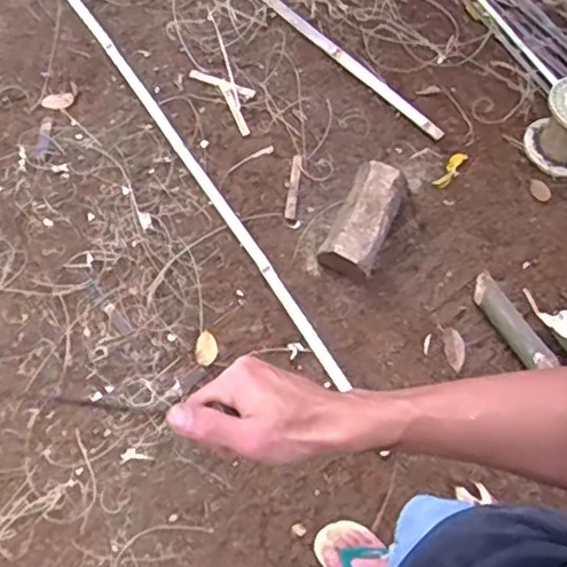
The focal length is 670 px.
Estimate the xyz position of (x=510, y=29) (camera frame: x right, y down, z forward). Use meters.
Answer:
(0.701, -0.783, 1.957)

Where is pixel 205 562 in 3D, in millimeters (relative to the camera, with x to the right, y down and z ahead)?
(-156, 553, 1437)

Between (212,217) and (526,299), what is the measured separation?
79.4 centimetres

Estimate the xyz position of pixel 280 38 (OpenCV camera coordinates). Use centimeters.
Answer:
(-1.1, -74.5, 194.2)

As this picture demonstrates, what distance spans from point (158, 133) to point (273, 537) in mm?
1043

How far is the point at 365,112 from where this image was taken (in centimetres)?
185.4

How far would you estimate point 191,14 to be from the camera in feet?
6.51

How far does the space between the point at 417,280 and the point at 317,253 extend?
0.26m

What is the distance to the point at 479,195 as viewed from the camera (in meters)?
1.76

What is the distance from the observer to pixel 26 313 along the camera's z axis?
162.1cm

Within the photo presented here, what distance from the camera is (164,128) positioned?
1.80 metres

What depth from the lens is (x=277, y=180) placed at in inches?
69.19

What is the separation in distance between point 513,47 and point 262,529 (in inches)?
58.23

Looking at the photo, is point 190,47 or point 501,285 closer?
point 501,285

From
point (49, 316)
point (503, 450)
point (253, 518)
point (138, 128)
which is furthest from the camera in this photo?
point (138, 128)

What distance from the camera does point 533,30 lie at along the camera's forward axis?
194.1 centimetres

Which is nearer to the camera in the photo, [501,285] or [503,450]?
[503,450]

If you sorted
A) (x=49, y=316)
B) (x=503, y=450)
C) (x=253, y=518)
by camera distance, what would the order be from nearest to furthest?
(x=503, y=450)
(x=253, y=518)
(x=49, y=316)

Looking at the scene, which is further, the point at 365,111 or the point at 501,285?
the point at 365,111

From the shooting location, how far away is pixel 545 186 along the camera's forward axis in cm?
172.2

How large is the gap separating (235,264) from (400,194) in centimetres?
44.8

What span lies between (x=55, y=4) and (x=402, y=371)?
59.23 inches

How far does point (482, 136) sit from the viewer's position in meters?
1.79
